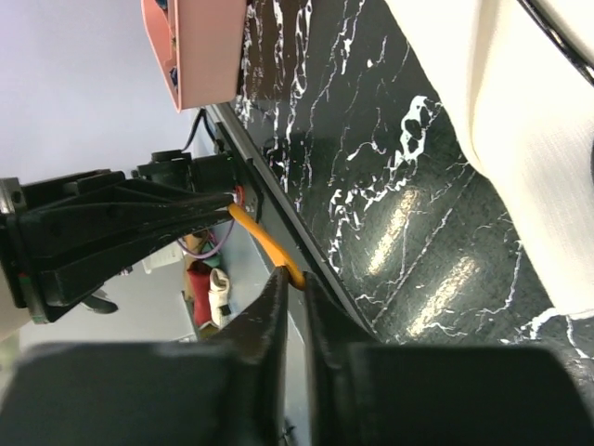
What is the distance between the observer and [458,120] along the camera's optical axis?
17.7 centimetres

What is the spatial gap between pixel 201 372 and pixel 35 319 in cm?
20.8

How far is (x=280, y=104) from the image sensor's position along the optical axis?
15.84 inches

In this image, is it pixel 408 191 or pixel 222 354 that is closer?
pixel 222 354

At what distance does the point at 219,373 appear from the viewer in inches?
1.65

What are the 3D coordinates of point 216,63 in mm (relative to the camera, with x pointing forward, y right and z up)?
(459, -107, 207)

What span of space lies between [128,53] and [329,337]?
0.76m

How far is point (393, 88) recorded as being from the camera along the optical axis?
24.3 centimetres

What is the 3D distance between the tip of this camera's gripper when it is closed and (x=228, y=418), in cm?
10.5

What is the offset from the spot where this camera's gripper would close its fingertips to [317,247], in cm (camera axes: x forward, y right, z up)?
(25.4, 2.1, -0.3)

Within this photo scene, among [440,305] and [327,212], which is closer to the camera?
[440,305]

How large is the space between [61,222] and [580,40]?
9.52 inches

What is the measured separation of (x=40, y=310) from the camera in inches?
7.47

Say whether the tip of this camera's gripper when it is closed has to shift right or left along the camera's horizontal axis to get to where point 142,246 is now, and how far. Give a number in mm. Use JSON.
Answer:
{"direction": "left", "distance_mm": 97}

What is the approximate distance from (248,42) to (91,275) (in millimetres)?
353

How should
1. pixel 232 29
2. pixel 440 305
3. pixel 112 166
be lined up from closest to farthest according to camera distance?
pixel 440 305, pixel 232 29, pixel 112 166

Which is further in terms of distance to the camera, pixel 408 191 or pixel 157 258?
pixel 157 258

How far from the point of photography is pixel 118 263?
0.703 ft

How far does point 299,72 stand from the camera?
0.35 m

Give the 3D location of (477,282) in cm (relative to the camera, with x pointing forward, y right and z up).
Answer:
(21.7, 10.6, -3.4)

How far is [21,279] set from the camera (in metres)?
0.19

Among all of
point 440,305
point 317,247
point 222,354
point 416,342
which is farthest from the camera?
point 317,247

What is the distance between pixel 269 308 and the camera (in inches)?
3.85

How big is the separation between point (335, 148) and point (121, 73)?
56.9cm

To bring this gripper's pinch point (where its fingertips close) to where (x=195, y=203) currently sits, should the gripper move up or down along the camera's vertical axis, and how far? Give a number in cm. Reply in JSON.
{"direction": "up", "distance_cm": 3.5}

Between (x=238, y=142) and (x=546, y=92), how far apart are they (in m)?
0.47

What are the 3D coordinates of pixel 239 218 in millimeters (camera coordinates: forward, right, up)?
(229, -38, 5)
